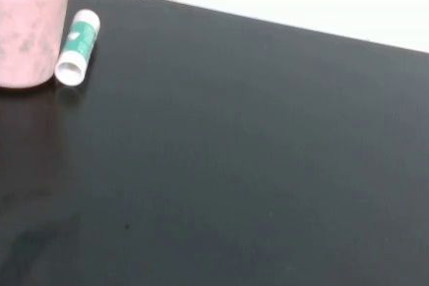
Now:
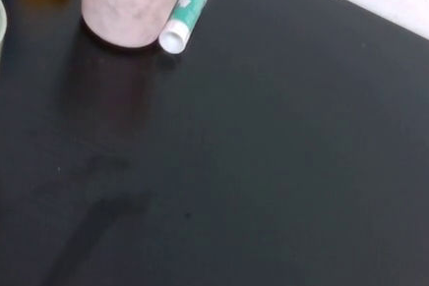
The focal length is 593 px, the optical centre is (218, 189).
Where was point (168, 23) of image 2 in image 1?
[61, 55]
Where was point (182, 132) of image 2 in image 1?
[101, 151]
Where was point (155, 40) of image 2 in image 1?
[52, 75]
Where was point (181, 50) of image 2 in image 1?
[81, 80]
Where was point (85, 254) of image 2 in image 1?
out of view
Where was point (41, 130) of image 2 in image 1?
out of view
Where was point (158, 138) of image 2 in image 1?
[76, 161]
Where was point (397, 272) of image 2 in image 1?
[365, 234]
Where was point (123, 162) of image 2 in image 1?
[41, 191]
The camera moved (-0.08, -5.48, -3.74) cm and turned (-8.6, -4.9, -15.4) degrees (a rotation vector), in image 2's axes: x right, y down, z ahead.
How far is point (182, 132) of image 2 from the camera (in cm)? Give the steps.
In image 1: (101, 151)
Lens distortion: small
Without the rotation = (101, 151) rotated by (8.6, 4.9, 15.4) degrees = (177, 39)
Parallax in y = 39 − 132 = -93 px
Pixels from centre = 39 − 189 = -150 px
Depth = (focal length × move down − pixels from centre × move ahead) ÷ parallax = (593 × (-5.48) − (-150) × (-3.74)) ÷ (-93) = (-3249.64 − 561) ÷ (-93) = -3810.64 ÷ (-93) = 41.0 cm
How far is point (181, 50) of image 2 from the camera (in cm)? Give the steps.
In image 1: (81, 80)
Lens distortion: small
Without the rotation = (81, 80) rotated by (8.6, 4.9, 15.4) degrees = (175, -39)
Parallax in y = -39 − 50 = -89 px
Pixels from centre = -39 − 189 = -228 px
Depth = (focal length × move down − pixels from centre × move ahead) ÷ parallax = (593 × (-5.48) − (-228) × (-3.74)) ÷ (-89) = (-3249.64 − 852.72) ÷ (-89) = -4102.36 ÷ (-89) = 46.1 cm
